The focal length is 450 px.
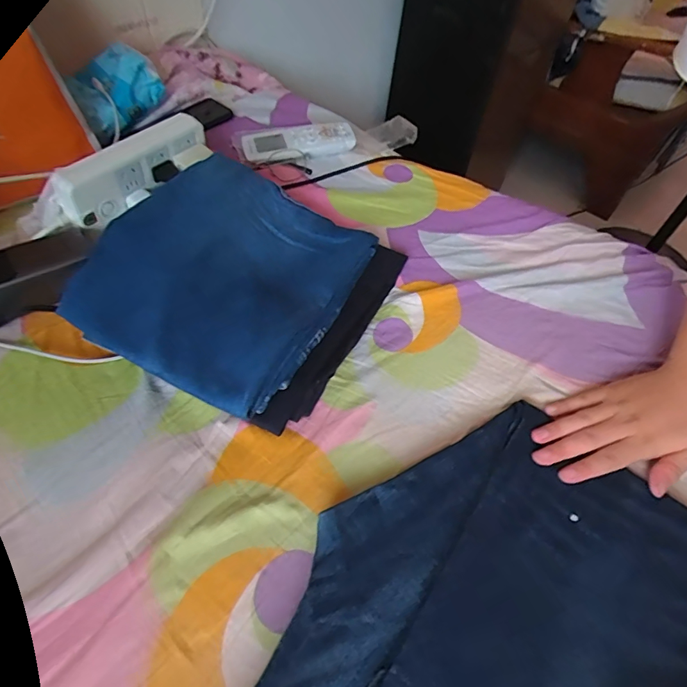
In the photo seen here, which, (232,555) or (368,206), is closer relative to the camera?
(232,555)

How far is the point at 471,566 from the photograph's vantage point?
0.34 meters

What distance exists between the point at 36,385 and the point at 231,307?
0.644 ft

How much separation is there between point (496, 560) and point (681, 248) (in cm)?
148.4

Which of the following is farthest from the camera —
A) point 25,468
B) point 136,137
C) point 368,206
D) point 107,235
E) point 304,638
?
point 368,206

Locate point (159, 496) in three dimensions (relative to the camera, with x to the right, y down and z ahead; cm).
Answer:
(-15.3, 12.7, 37.3)

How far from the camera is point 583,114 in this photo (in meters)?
1.34

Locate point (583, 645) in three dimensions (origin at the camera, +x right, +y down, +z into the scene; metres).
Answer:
(0.168, 0.212, 0.314)

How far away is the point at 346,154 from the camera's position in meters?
0.63

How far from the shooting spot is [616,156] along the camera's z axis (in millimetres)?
1329

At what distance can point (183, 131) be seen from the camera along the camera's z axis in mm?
533

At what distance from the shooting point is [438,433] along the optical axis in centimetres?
42.2

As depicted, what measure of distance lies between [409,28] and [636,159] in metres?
0.77

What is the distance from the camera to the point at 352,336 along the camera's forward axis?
0.46m

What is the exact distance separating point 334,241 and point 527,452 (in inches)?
11.52

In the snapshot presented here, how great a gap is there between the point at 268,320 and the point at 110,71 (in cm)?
46.3

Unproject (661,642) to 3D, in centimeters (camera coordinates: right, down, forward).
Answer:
(22.2, 20.9, 31.3)

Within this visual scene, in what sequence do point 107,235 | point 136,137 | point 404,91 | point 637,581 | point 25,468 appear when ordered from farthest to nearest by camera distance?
1. point 404,91
2. point 136,137
3. point 107,235
4. point 25,468
5. point 637,581

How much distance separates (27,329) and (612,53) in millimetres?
1576

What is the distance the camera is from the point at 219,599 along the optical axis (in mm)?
334

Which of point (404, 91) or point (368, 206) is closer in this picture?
point (368, 206)

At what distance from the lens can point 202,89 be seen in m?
0.68

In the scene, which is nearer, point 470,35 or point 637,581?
point 637,581
